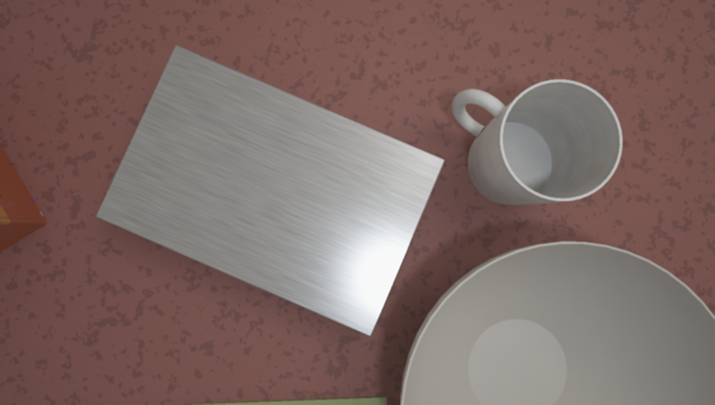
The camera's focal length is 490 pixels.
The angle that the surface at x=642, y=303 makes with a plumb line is 28°.
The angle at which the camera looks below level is 86°.
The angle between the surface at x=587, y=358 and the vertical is 51°.
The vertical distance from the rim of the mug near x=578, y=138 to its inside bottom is 9.9cm.
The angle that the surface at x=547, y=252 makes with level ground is 70°.
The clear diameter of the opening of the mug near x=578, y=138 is 7.6cm.
